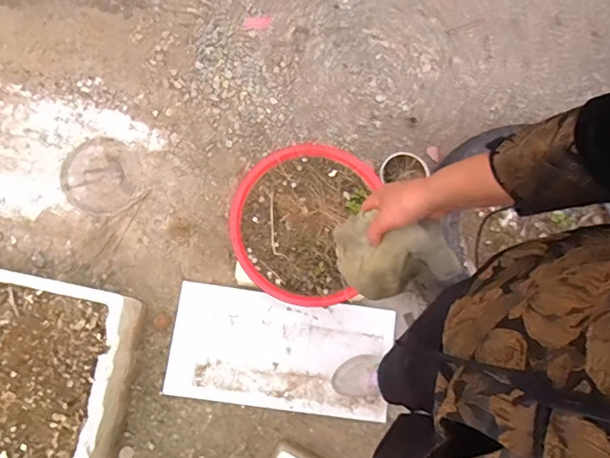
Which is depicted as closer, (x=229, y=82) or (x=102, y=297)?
(x=102, y=297)

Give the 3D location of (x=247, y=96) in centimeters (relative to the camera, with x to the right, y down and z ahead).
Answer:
(-17.6, -40.6, 148.7)

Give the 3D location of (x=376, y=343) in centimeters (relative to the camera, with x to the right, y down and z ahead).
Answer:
(20.4, 32.5, 137.4)

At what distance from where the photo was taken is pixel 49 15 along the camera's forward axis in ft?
4.917

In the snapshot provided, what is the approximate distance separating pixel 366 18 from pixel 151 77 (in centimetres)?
72.7

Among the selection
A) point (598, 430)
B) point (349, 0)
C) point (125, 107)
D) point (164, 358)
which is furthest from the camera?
point (349, 0)

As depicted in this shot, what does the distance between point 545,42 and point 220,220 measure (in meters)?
1.322

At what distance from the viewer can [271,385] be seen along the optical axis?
1.304 meters

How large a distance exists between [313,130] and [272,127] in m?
0.129

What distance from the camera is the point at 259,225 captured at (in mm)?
1180

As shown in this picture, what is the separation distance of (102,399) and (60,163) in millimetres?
699

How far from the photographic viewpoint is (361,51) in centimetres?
157.2

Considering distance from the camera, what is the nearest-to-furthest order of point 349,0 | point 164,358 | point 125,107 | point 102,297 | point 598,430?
1. point 598,430
2. point 102,297
3. point 164,358
4. point 125,107
5. point 349,0

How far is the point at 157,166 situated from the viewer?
4.650ft

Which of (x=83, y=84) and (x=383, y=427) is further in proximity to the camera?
(x=83, y=84)

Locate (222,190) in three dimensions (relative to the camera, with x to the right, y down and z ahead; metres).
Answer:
(-0.243, -0.113, 1.430)

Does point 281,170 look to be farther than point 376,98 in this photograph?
No

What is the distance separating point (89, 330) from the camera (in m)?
1.114

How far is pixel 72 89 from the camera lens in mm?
1450

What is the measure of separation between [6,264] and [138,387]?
503mm

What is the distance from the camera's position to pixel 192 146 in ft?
4.729

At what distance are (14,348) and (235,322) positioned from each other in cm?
52.5

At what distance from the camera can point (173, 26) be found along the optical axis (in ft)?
4.976
